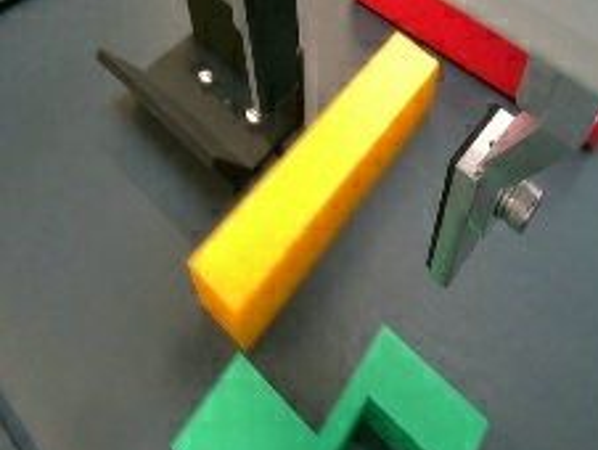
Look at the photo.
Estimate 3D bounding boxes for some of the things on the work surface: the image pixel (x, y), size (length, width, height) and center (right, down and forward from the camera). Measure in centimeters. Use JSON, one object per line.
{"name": "yellow rectangular block", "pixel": [255, 260], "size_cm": [19.7, 4.1, 3.7], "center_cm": [2.1, -1.8, 27.0]}

